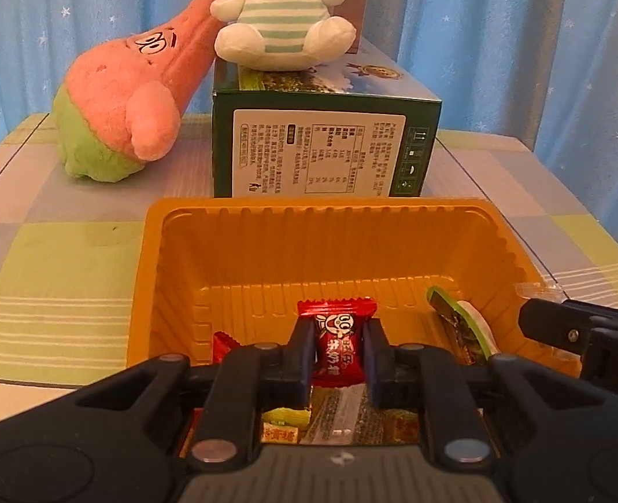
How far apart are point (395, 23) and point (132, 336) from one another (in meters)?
0.543

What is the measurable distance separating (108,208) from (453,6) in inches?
24.08

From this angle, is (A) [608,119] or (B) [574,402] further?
(A) [608,119]

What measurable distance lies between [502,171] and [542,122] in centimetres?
24.5

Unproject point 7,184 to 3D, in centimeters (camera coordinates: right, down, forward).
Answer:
(-34.8, -6.9, 40.2)

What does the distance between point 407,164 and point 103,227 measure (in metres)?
0.294

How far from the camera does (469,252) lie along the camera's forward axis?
1.131 feet

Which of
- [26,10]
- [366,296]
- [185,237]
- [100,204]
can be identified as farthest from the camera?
[26,10]

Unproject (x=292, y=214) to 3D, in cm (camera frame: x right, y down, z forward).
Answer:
(-1.2, -2.6, 30.9)

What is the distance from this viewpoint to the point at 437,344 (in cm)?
31.0

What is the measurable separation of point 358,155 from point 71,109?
292mm

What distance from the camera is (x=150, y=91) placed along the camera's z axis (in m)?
0.376

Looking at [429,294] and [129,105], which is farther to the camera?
[129,105]

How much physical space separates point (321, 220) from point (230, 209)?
6.7cm

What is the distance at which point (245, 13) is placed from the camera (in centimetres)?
32.0

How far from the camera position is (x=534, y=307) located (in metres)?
0.162

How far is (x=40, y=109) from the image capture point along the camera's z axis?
780 mm

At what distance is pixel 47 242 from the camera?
346mm

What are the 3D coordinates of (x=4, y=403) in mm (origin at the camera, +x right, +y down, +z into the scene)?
(-210, 107, 229)

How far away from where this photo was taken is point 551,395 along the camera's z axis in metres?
0.076

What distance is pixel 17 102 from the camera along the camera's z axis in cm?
78.7

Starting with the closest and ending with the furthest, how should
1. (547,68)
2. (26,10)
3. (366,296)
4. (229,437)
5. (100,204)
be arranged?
(229,437), (366,296), (100,204), (547,68), (26,10)

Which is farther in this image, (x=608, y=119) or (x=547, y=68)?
(x=608, y=119)
